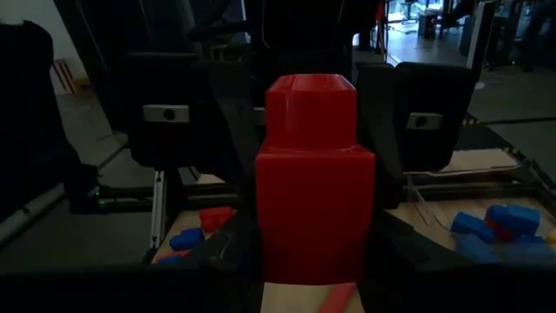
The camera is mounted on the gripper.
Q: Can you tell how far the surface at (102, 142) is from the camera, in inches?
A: 126.5
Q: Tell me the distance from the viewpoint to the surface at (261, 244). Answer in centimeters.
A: 8.3
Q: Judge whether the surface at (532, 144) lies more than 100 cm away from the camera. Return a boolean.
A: true
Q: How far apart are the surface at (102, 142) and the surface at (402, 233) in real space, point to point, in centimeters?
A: 376.8
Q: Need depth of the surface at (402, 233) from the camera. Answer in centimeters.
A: 7.2
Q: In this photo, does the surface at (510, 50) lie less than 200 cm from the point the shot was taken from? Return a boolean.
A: false
